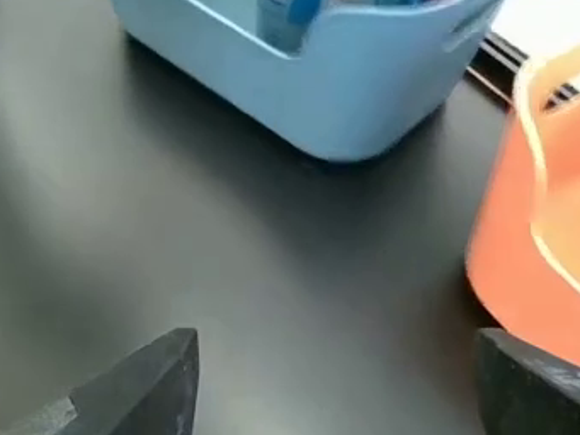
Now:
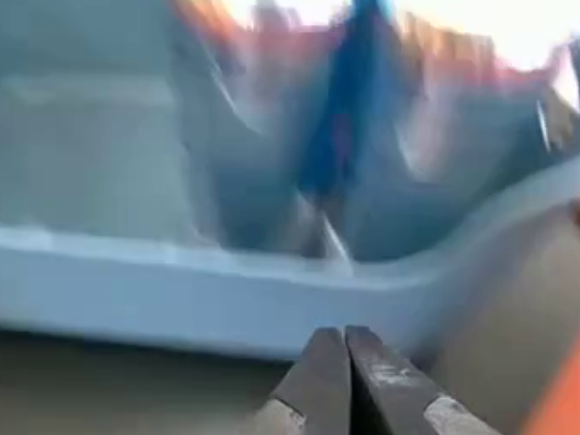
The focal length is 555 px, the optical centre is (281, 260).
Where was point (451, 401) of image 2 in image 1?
on the gripper
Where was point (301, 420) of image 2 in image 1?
on the gripper
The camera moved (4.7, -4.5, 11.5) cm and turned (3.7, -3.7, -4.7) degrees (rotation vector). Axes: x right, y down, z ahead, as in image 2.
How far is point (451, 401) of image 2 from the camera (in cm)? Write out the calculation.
Match in image 1: it moves with the camera, so can't triangulate
Estimated depth ≈ 7.5 cm
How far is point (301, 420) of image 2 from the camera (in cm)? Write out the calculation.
Match in image 1: it moves with the camera, so can't triangulate
Estimated depth ≈ 6.8 cm
